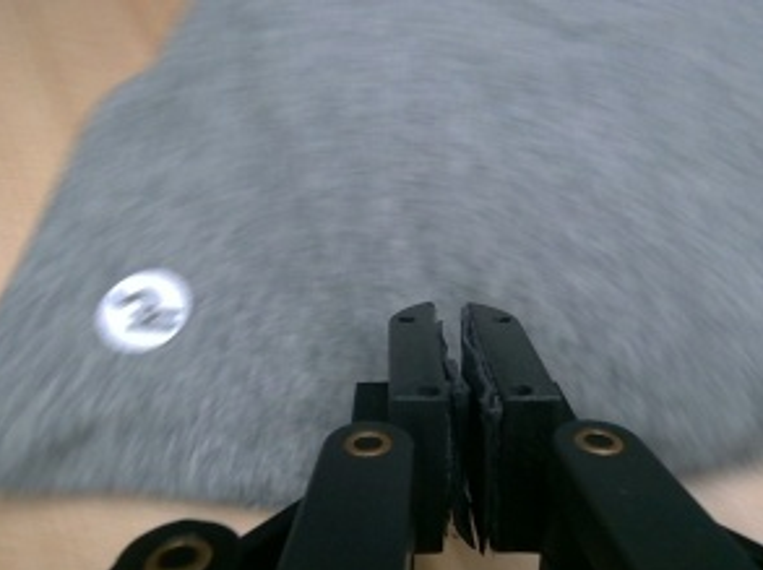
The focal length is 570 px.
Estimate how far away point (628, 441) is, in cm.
6.8
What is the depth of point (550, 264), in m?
0.124
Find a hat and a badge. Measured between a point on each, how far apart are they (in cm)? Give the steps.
Hat: pixel (634, 196), depth ≈ 13.1 cm
Badge: pixel (144, 311), depth ≈ 12.1 cm
Difference in the image plane ≈ 11.2 cm
Depth difference = 13.1 - 12.1 = 1.0 cm
Total distance = sqrt(difference in the image plane^2 + depth difference^2) = sqrt(11.2^2 + 1.0^2) = 11.2 cm
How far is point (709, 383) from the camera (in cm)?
11.5
